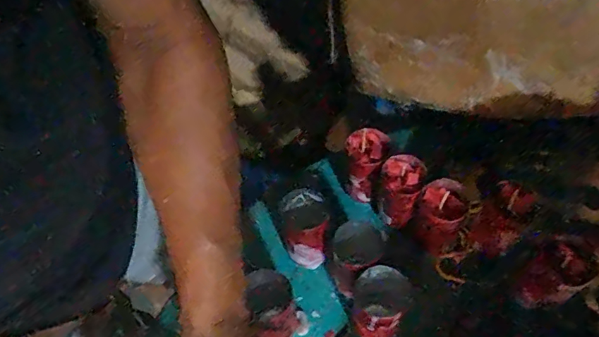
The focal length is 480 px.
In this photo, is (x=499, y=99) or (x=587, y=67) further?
(x=499, y=99)

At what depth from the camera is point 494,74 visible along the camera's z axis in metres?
0.575

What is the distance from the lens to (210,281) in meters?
0.371

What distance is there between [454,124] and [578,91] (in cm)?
16.3

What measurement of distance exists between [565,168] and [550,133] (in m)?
0.052

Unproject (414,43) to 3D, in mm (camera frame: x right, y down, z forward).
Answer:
(146, -157, 600)

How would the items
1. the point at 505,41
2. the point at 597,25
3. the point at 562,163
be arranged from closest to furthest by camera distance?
the point at 597,25
the point at 505,41
the point at 562,163

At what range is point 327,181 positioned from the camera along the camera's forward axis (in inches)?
25.87

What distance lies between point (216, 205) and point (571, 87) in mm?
426

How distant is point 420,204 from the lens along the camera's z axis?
51.9 cm

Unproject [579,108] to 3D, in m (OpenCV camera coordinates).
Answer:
(0.327, -0.069, 0.538)

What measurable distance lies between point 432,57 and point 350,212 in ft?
0.740

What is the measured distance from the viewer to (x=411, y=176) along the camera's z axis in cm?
52.8

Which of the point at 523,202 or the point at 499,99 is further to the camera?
the point at 499,99

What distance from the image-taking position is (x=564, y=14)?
1.577ft

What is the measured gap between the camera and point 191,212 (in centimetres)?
37.7

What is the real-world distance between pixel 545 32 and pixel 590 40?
0.046m

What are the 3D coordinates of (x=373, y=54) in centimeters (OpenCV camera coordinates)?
(10.0, -15.2, 63.9)

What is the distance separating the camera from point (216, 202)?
0.374 m

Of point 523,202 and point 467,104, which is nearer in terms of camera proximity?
point 523,202

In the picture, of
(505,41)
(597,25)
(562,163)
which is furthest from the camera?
(562,163)

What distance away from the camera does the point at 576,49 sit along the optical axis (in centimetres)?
49.8

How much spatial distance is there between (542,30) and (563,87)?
0.079m
